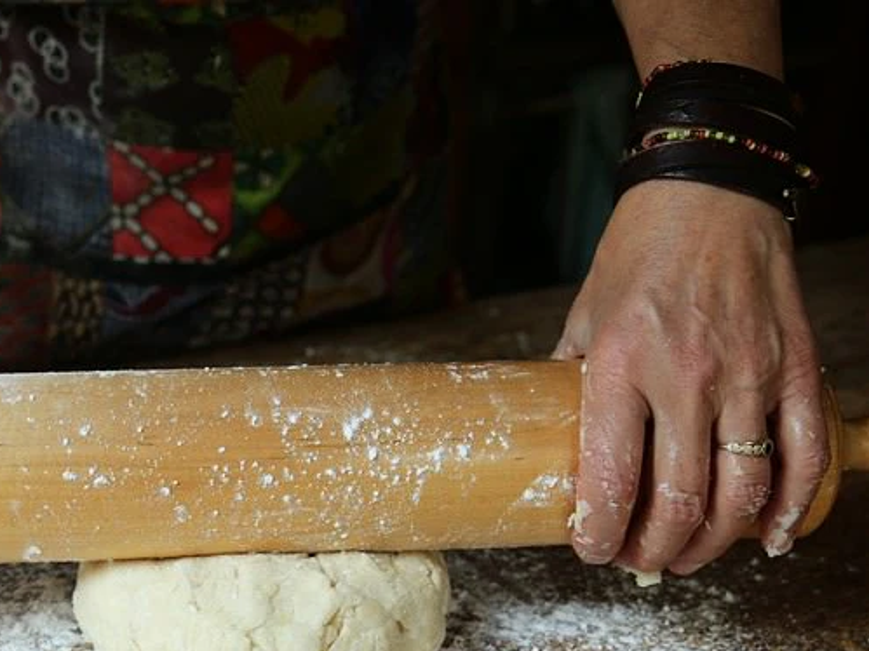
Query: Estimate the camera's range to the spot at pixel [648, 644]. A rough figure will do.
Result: Roughly 0.65 m.
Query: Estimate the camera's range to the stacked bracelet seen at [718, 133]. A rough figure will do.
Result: Roughly 0.61 m.
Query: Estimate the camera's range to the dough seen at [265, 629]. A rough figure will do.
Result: Roughly 0.61 m.
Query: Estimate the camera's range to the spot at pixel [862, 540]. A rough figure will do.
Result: Roughly 0.73 m.
